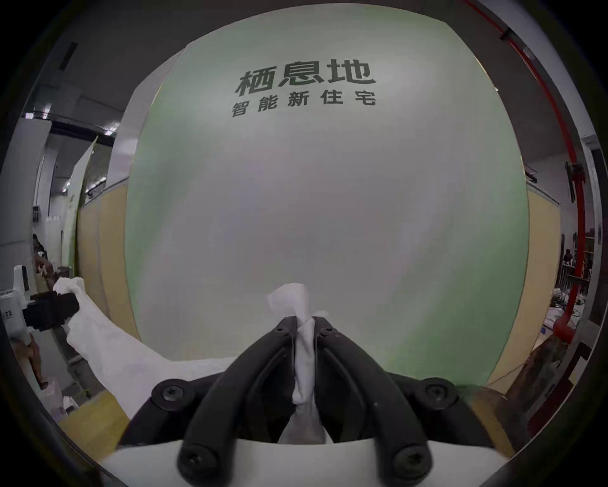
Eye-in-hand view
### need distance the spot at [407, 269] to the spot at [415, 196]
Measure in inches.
4.5 inches

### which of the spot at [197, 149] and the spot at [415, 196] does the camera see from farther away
the spot at [197, 149]

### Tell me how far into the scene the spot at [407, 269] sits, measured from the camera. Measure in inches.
9.8 inches

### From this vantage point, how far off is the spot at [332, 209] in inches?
10.1 inches

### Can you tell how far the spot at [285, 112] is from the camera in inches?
10.0 inches

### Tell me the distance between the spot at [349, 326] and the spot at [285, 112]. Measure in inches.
14.7 inches

